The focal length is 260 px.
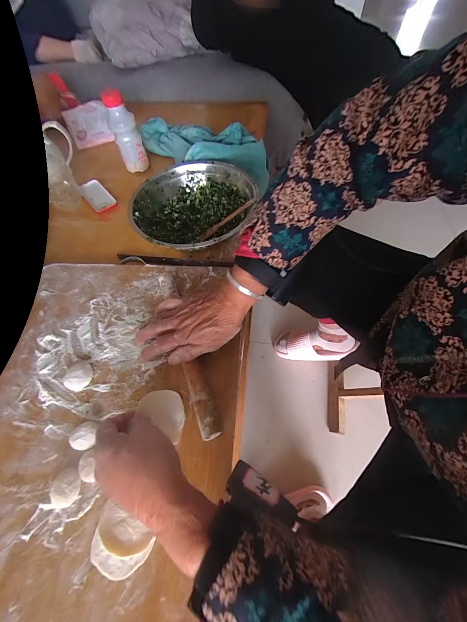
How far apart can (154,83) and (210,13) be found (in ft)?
0.873

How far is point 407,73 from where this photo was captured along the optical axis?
41.76 inches

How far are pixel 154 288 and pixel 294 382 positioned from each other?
54.6 cm

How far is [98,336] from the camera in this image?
0.403 metres

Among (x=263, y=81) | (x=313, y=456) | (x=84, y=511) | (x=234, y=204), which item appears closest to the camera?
(x=84, y=511)

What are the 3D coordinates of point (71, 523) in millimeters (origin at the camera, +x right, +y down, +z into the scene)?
(-180, 236, 286)

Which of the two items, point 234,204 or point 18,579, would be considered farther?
point 234,204

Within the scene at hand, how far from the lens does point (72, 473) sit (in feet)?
0.991

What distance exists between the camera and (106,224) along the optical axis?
566 millimetres

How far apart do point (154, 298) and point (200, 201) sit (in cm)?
25.7

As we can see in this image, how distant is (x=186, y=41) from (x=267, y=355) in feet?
3.555

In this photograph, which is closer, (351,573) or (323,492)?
(351,573)

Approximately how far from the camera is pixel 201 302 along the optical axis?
1.167 ft

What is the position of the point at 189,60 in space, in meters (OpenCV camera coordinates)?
(-0.150, -0.847, 0.869)

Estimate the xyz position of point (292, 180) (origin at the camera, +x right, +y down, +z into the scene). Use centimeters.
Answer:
(6.3, -13.8, 27.2)

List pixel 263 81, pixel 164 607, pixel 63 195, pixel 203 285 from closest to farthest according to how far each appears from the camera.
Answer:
pixel 164 607 → pixel 203 285 → pixel 63 195 → pixel 263 81

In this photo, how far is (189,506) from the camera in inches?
8.26

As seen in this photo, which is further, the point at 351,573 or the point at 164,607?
the point at 164,607

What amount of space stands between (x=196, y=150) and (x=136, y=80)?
627 mm

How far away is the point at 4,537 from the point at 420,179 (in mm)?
542

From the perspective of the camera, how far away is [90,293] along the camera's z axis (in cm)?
44.9

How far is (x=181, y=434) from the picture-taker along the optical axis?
1.062 ft

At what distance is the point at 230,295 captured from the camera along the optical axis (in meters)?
0.335
